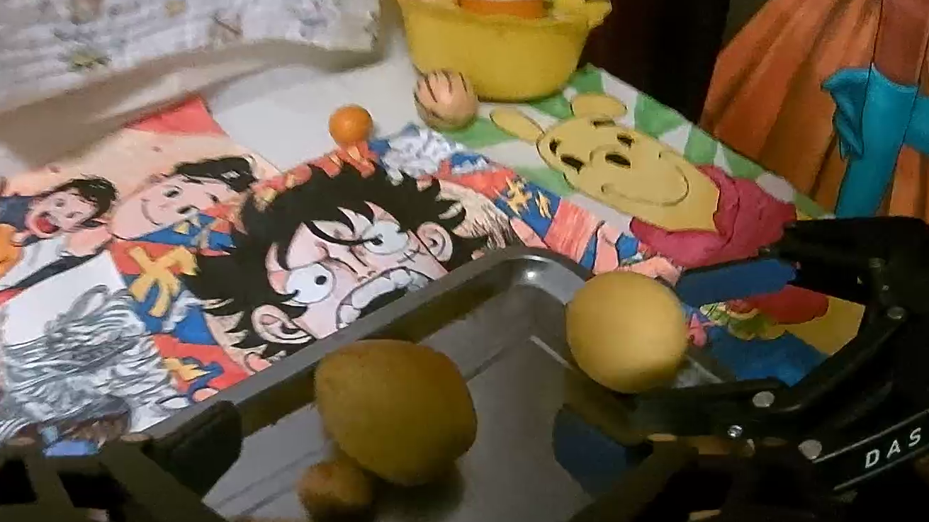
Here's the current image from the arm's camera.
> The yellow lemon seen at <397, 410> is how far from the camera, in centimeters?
18.7 cm
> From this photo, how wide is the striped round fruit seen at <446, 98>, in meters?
0.051 m
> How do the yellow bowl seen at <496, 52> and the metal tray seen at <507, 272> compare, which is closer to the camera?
the metal tray
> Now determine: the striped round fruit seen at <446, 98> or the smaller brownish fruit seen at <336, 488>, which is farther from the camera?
the striped round fruit
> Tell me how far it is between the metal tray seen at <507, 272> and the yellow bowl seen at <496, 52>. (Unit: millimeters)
231 mm
